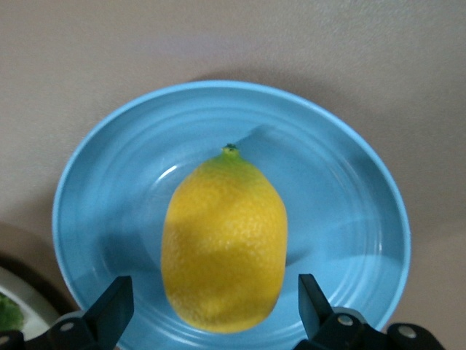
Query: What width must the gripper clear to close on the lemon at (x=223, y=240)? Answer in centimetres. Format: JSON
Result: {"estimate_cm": 6.3}
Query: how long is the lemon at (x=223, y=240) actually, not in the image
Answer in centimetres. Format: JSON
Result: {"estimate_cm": 9.5}
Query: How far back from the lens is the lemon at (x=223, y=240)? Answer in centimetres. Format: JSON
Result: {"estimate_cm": 12.8}
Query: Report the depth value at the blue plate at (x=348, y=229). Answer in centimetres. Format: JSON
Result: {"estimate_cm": 16.1}
